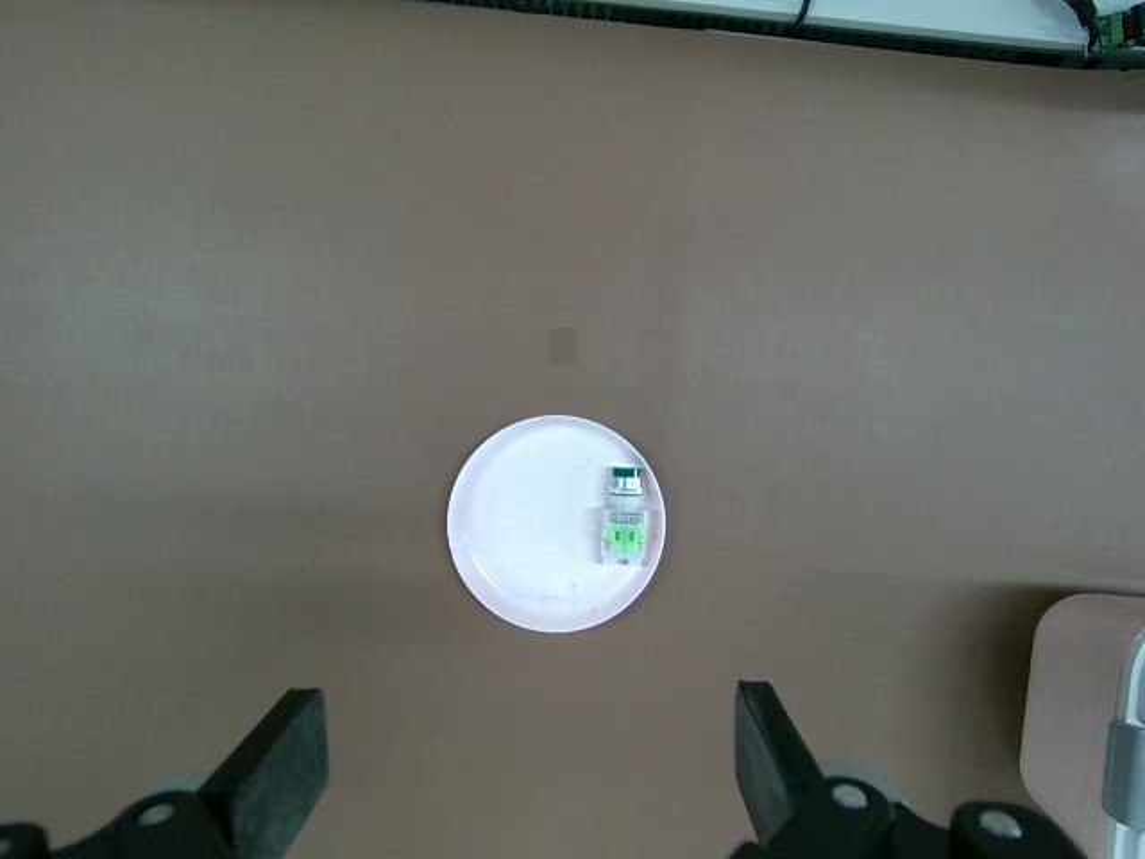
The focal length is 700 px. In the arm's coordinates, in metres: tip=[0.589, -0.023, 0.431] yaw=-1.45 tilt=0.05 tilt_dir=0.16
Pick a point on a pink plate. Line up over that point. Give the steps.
Pink plate: at (519, 557)
Going straight down, the gripper lands at: (568, 490)
Gap right in the image: about -0.043 m
Gap up in the image: about -0.057 m
Image right, in the arm's axes = (cos(yaw), sin(yaw)) = (cos(-1.45), sin(-1.45)) = (0.121, -0.993)
Image up, in the arm's axes = (-sin(yaw), cos(yaw)) = (0.993, 0.121)
Move = gap right * image right + gap up * image up = -0.043 * (0.121, -0.993) + (-0.057) * (0.993, 0.121) = (-0.062, 0.036) m
Goal = tip + move = (0.589, -0.023) + (-0.062, 0.036) = (0.527, 0.013) m
Distance to move = sqrt((-0.062)^2 + 0.036^2) = 0.072 m
Lined up before the move (within 0.02 m)? 0.072 >= 0.02, so no
